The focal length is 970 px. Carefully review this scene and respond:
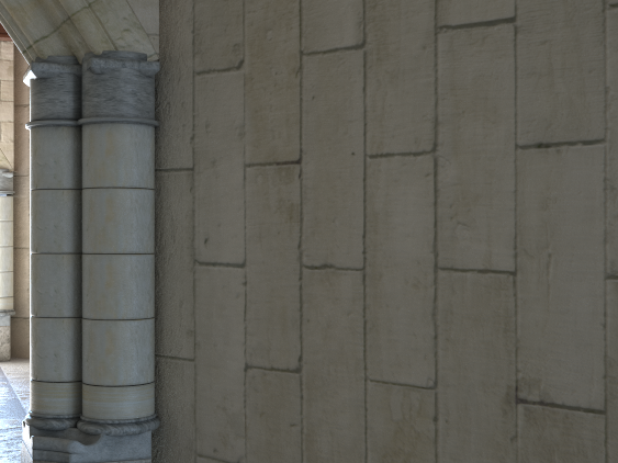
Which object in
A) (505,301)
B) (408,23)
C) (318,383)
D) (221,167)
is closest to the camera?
(505,301)

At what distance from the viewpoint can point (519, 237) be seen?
2637 millimetres

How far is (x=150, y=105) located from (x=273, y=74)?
526 mm

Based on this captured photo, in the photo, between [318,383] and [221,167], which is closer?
[318,383]

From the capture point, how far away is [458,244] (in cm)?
276

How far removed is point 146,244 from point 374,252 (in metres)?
0.92

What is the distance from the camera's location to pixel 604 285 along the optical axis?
97.9 inches

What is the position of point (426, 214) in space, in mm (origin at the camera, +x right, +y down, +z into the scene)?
(338, -49, 2825)

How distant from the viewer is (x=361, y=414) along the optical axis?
9.73ft

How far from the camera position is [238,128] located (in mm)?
3307

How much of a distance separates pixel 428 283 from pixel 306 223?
19.3 inches

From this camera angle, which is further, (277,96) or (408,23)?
(277,96)

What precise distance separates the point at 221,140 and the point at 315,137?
0.42 m

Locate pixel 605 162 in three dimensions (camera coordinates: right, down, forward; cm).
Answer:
(75, -17, 249)

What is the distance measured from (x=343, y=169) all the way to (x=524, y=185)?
61 cm

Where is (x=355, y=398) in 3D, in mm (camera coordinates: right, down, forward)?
(141, 514, 2980)

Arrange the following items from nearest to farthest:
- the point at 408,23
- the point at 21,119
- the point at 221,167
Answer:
the point at 408,23 < the point at 221,167 < the point at 21,119

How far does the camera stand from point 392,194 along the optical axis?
2.90 meters

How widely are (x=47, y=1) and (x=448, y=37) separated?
147cm

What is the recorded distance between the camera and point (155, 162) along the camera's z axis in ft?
11.7

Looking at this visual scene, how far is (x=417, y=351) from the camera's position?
2.84 m

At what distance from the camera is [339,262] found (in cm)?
302

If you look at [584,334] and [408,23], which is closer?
[584,334]
